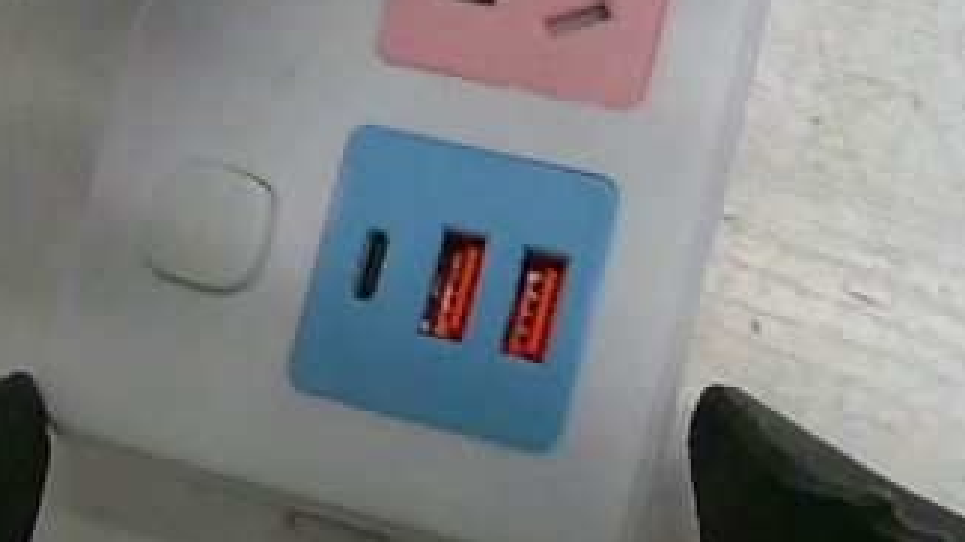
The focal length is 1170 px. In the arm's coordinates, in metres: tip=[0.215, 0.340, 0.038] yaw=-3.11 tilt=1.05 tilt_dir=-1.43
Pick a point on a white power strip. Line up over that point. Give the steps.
White power strip: at (418, 156)
Spot straight below the gripper: (365, 415)
Error right in the picture ≈ 0.008 m
Error up in the picture ≈ 0.032 m
Picture right, in the arm's axes = (cos(yaw), sin(yaw)) = (cos(-3.11), sin(-3.11)) = (-1.000, -0.032)
Picture up, in the arm's axes = (-sin(yaw), cos(yaw)) = (0.032, -1.000)
Move = error right · picture right + error up · picture up = 0.008 · (-1.000, -0.032) + 0.032 · (0.032, -1.000) = (-0.007, -0.032) m
Goal = tip + move = (0.215, 0.340) + (-0.007, -0.032) = (0.208, 0.308) m
Distance to move = √((-0.007)² + (-0.032)²) = 0.033 m
Lined up already (within 0.02 m)? 0.033 ≥ 0.02, so no
